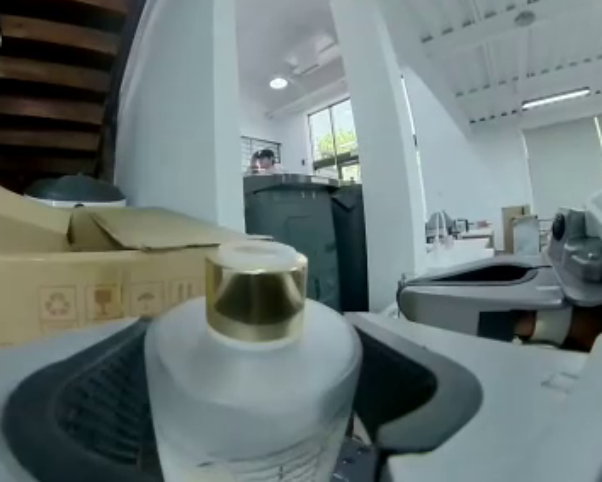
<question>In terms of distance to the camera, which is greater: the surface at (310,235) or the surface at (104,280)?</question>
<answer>My answer is the surface at (310,235).</answer>
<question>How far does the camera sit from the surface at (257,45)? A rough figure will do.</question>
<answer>Depth: 435 cm.</answer>
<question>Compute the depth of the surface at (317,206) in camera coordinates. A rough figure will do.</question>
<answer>Close to 117 cm.</answer>
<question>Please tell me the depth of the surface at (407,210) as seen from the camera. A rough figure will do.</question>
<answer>About 118 cm from the camera.</answer>
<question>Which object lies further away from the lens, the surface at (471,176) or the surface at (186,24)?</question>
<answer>The surface at (471,176) is the farther one.</answer>
